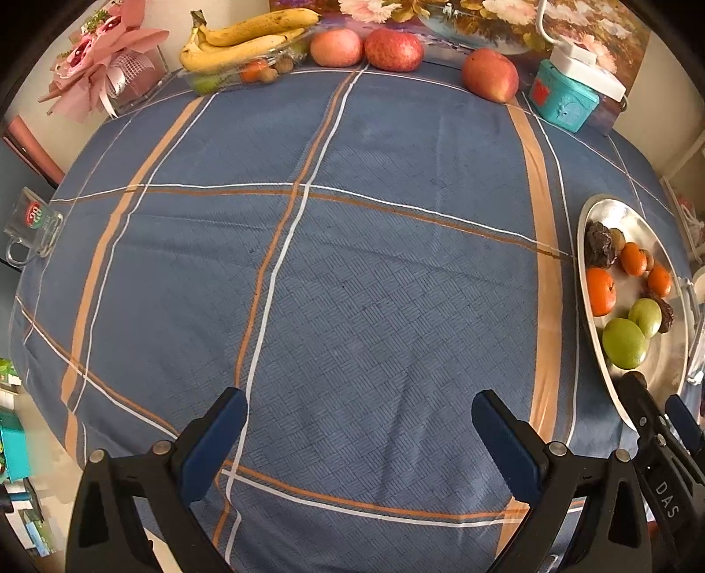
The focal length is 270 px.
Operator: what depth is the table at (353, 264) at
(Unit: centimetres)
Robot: 18.0cm
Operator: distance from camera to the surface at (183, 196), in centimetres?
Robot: 20.3cm
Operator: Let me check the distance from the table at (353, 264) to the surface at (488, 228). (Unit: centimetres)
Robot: 11.0cm
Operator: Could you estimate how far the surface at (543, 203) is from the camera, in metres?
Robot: 0.192m
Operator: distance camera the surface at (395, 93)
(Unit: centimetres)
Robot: 22.9cm
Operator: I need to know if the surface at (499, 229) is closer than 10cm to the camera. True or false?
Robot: false
